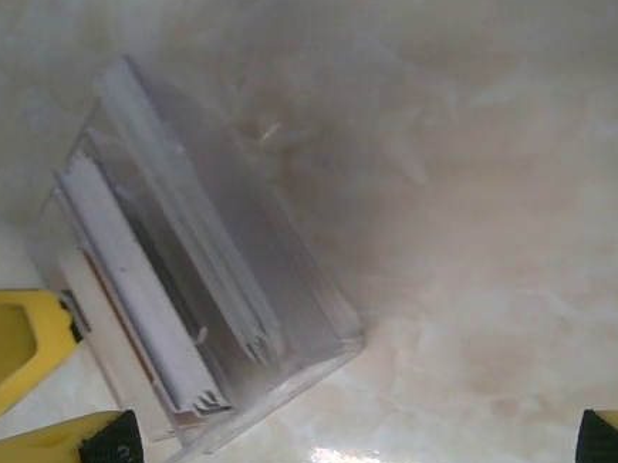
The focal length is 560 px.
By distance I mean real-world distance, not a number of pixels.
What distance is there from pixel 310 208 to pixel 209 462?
0.399 ft

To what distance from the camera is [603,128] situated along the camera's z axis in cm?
15.4

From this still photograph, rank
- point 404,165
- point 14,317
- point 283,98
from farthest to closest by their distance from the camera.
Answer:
point 283,98 → point 404,165 → point 14,317

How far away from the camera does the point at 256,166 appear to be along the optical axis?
220mm

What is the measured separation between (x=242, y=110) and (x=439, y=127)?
0.267ft

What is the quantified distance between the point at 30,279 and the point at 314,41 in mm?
200

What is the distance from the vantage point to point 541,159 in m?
0.163

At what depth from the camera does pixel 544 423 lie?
0.168 meters

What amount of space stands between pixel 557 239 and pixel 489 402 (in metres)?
0.058

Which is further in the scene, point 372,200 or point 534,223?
point 372,200

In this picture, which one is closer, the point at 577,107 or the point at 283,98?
the point at 577,107

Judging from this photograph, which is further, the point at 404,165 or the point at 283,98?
the point at 283,98

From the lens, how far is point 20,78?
0.964ft

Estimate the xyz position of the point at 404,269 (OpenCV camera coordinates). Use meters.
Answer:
(0.033, 0.013, 0.190)

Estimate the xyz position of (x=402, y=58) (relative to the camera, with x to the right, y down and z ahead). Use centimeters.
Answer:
(3.2, -5.8, 18.5)

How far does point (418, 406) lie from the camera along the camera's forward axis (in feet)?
0.626

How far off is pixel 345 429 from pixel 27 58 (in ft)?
0.778

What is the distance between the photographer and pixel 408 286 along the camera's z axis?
189 millimetres

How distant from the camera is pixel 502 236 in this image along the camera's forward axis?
17.1 centimetres

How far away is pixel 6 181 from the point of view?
0.306 m

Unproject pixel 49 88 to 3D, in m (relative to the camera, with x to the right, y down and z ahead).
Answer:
(-0.127, -0.070, 0.283)

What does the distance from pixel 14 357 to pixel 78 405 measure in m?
0.154

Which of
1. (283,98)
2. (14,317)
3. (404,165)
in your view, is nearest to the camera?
(14,317)
